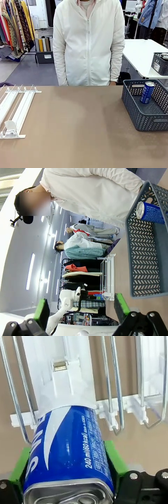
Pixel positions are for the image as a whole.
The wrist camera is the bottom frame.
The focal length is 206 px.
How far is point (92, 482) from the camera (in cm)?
9.3
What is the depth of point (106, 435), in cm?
25.7
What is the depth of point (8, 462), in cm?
27.2
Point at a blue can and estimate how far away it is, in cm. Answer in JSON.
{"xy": [68, 463], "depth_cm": 10.1}
